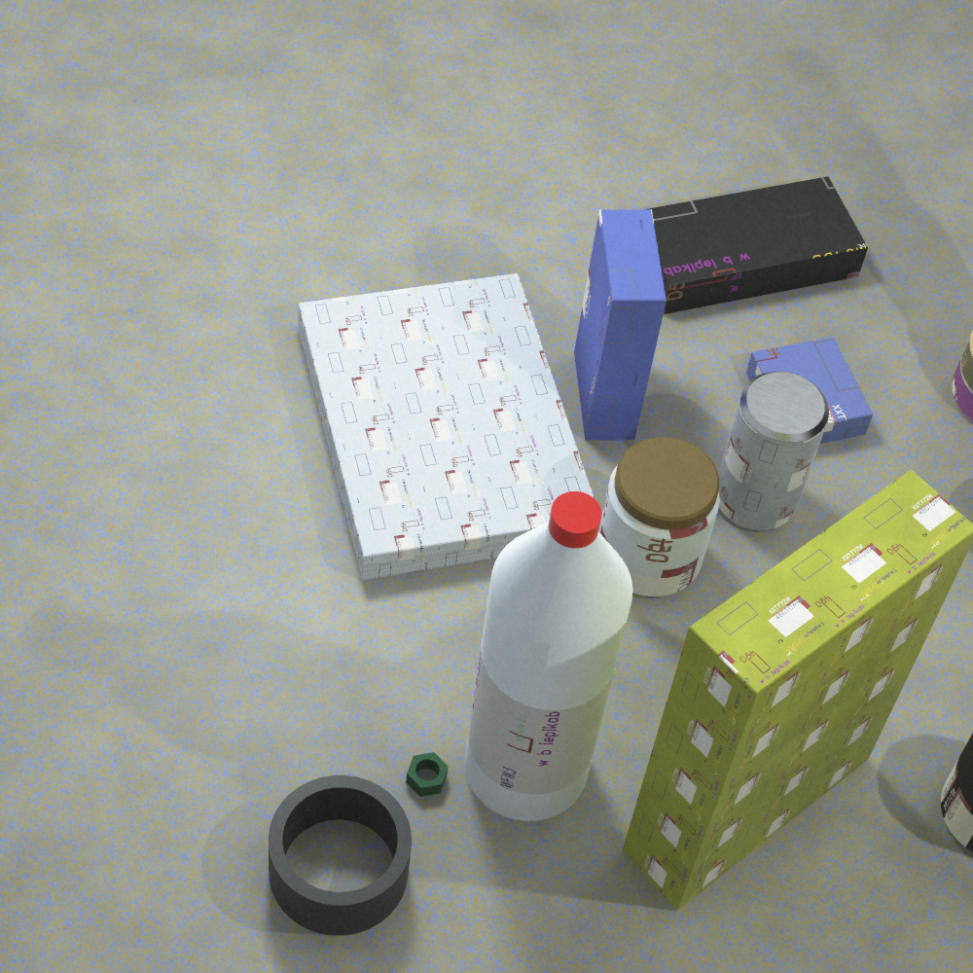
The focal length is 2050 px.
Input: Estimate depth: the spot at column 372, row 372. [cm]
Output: about 161 centimetres
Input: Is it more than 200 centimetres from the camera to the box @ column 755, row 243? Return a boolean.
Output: false
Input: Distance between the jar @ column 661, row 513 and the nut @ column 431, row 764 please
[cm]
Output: about 24 centimetres
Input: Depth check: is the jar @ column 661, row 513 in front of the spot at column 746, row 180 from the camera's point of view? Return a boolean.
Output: true
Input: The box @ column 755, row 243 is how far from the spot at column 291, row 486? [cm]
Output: about 45 centimetres
